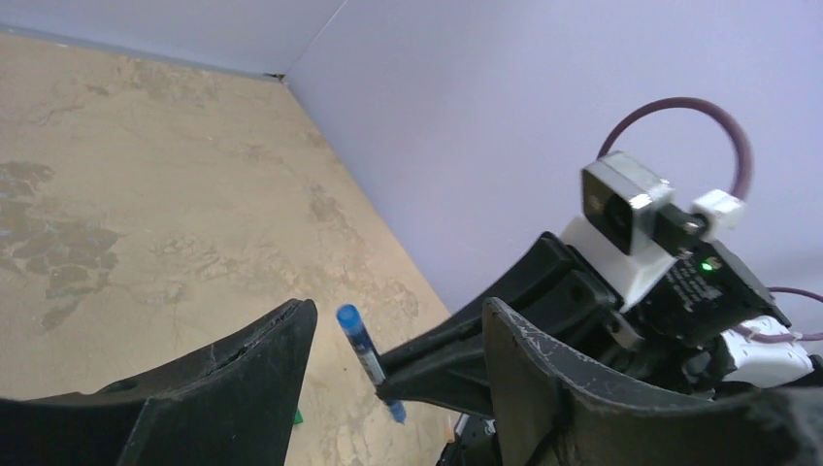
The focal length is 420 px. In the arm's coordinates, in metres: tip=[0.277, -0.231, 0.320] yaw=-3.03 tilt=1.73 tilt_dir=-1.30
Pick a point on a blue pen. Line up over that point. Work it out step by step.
Blue pen: pixel (352, 325)
Spot straight below the gripper: below the picture
Error right in the picture ≈ 0.005 m
Error up in the picture ≈ 0.015 m
Picture right, in the arm's axes = (cos(yaw), sin(yaw)) = (cos(-3.03), sin(-3.03)) = (-0.994, -0.111)
Picture up, in the arm's axes = (-sin(yaw), cos(yaw)) = (0.111, -0.994)
Move = error right × picture right + error up × picture up = 0.005 × (-0.994, -0.111) + 0.015 × (0.111, -0.994) = (-0.003, -0.015) m
Goal = tip + move = (0.277, -0.231) + (-0.003, -0.015) = (0.274, -0.246) m
Length of the move = √((-0.003)² + (-0.015)²) = 0.015 m
Lined up before moving (within 0.02 m)? 0.015 < 0.02, so yes
